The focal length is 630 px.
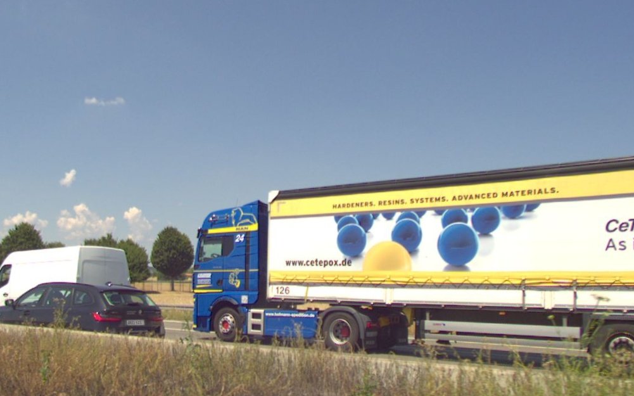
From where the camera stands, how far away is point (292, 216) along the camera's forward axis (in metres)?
16.3

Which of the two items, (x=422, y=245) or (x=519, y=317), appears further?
(x=422, y=245)

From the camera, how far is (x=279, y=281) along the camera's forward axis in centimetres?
1630

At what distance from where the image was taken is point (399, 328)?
14533 mm

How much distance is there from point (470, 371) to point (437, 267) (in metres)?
2.51

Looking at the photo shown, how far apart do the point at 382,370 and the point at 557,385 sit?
277 cm

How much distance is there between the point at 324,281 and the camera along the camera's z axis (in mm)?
15581

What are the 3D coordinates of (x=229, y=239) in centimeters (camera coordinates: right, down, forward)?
(-244, 112, 1755)

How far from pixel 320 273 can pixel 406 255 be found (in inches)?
87.9

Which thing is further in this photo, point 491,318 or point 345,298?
point 345,298

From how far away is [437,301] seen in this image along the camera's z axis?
46.2 feet

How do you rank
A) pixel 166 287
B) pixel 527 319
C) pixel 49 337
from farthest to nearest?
1. pixel 527 319
2. pixel 166 287
3. pixel 49 337

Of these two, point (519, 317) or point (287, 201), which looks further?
point (287, 201)

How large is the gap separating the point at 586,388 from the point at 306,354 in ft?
19.8

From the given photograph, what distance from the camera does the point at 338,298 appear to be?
1538 cm

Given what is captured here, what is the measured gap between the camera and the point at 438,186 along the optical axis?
14468mm

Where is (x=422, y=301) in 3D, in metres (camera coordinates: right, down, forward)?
(2.27, 2.22, 14.27)

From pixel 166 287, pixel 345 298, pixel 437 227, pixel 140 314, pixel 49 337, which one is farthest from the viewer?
pixel 345 298

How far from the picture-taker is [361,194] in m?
15.4

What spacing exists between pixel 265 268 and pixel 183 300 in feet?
20.0

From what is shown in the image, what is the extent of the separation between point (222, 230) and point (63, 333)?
10.4 metres

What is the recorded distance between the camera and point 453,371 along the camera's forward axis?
11946mm

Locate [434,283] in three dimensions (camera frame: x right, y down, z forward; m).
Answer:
(2.50, 1.82, 14.20)
